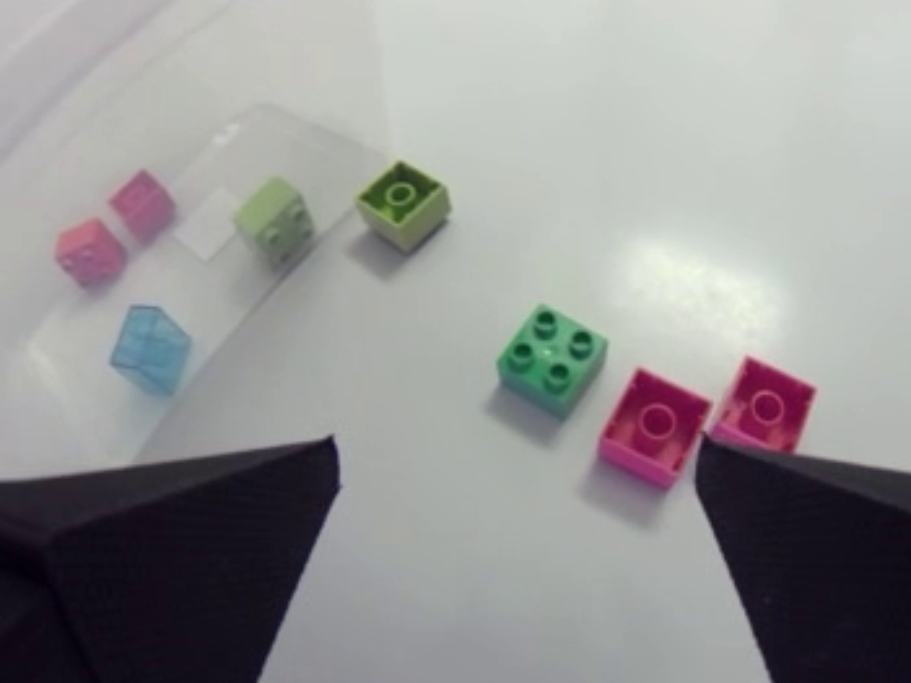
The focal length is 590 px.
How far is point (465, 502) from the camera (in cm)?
21.3
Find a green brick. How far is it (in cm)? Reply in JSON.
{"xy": [554, 354], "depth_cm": 22.1}
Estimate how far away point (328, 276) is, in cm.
27.2
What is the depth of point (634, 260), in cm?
26.3
